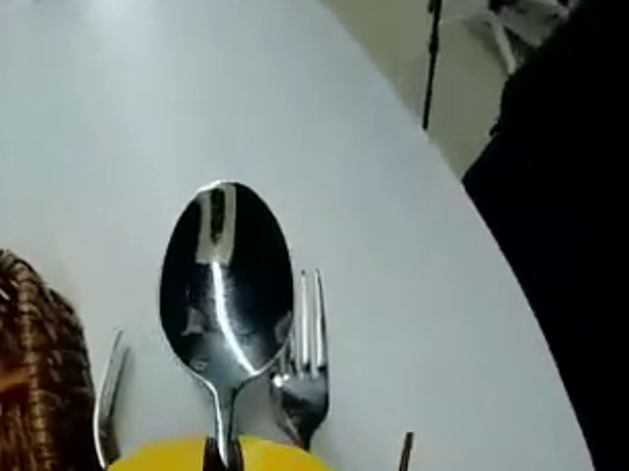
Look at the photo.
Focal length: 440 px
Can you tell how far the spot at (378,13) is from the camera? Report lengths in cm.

162.1

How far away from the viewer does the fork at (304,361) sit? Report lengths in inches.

7.4

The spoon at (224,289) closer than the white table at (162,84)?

Yes

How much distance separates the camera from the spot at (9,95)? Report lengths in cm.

25.9

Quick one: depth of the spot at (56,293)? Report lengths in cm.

16.6

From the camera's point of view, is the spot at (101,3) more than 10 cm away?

Yes

